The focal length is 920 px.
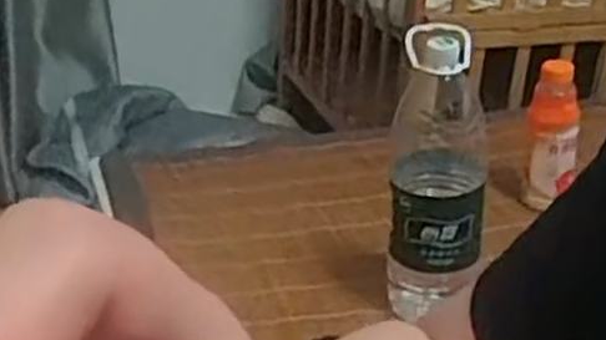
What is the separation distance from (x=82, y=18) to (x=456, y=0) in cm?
90.8

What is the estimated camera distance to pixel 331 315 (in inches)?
40.15

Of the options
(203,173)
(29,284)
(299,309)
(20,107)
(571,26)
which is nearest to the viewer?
(29,284)

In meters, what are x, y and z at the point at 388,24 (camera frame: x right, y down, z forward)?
(0.148, -0.252, 1.602)

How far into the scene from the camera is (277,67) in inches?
84.22

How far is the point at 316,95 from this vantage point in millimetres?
2096

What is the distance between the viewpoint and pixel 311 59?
2.081 m

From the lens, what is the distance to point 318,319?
101.6 centimetres

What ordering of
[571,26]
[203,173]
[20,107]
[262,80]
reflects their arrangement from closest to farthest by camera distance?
[203,173] < [571,26] < [20,107] < [262,80]

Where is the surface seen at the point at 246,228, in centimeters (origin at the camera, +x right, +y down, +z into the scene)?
(-7.4, 7.7, 120.4)

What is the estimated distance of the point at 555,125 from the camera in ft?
3.902

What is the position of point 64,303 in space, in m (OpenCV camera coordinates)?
(-0.033, 0.018, 0.125)

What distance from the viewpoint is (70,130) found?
6.843 feet

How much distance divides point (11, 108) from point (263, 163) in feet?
2.828

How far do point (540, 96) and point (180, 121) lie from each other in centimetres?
114.2

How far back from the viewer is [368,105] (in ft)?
6.652

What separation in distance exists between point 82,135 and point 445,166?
1.236 metres

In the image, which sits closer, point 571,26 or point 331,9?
point 571,26

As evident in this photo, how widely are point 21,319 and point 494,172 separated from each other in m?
1.225

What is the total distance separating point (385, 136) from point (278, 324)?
46.9cm

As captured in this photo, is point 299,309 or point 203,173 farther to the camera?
point 203,173

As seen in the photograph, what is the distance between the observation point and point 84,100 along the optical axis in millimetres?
2112

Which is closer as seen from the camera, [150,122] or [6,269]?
[6,269]
